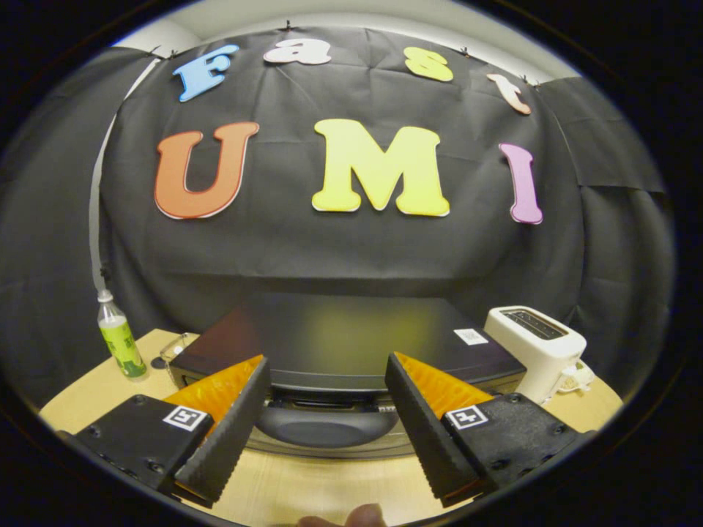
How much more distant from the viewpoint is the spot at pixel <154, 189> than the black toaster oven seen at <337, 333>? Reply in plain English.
Subtracting the depth of the black toaster oven seen at <337, 333> from that of the spot at pixel <154, 189> gives 0.223 metres.
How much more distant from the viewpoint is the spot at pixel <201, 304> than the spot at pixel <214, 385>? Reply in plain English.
Subtracting the depth of the spot at pixel <214, 385> from that of the spot at pixel <201, 304> gives 0.421 metres.
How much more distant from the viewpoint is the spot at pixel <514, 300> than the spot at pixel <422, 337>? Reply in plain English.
Subtracting the depth of the spot at pixel <422, 337> from that of the spot at pixel <514, 300> gives 0.403 metres.
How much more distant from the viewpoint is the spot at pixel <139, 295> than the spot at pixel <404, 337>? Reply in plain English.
Subtracting the depth of the spot at pixel <404, 337> from that of the spot at pixel <139, 295> gives 0.249 metres.
